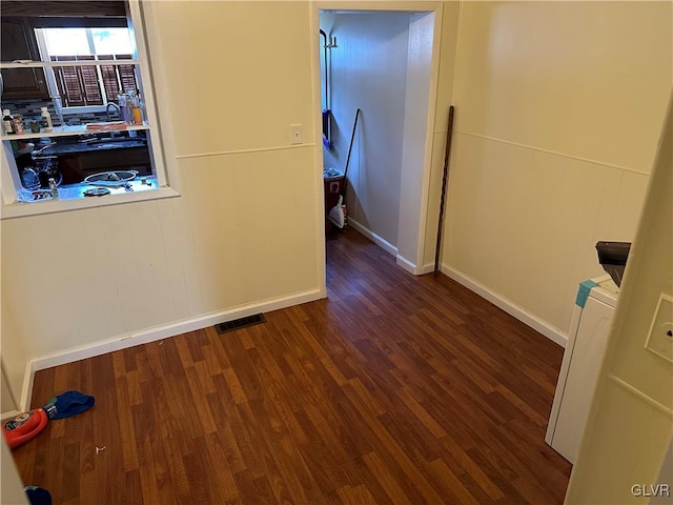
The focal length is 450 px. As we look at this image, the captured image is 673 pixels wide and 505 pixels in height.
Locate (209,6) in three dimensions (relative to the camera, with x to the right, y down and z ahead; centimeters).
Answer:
(-65, -127, 234)

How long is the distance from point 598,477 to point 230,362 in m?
2.00

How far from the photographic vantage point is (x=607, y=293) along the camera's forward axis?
1713 mm

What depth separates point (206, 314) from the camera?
9.72 ft

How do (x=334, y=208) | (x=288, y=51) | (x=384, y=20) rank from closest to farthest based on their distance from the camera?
1. (x=288, y=51)
2. (x=384, y=20)
3. (x=334, y=208)

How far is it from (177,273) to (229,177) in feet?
2.19

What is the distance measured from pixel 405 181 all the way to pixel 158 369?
219 cm

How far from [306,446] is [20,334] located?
1.67 meters

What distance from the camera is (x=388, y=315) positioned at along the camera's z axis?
3.10m

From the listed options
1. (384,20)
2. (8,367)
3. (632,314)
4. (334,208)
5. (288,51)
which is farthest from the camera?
(334,208)

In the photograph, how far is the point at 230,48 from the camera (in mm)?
2451

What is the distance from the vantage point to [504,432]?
6.97 feet

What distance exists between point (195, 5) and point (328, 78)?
2.46 metres

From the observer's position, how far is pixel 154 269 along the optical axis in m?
2.70

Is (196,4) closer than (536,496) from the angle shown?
No

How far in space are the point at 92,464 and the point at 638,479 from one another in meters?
2.04

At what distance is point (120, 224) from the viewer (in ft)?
8.30

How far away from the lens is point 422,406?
2289 millimetres

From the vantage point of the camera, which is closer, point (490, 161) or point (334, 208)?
point (490, 161)

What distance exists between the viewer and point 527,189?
2756 mm

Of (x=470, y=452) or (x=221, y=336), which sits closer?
(x=470, y=452)

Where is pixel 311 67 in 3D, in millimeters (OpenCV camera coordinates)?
(-146, -1093, 2689)

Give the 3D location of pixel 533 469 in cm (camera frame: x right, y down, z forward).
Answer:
(84, 93, 194)
